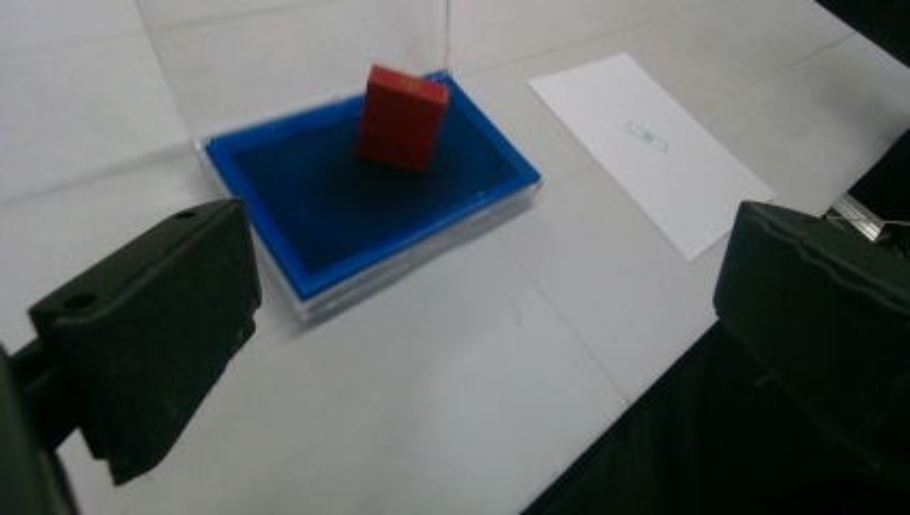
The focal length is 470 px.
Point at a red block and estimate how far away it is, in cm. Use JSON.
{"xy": [406, 106], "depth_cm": 18.5}
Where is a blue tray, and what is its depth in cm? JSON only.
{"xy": [342, 209], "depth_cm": 19.5}
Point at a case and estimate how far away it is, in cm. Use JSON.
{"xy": [267, 61], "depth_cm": 24.6}
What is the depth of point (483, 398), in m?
0.186
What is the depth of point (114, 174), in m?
0.190
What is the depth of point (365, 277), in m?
0.190
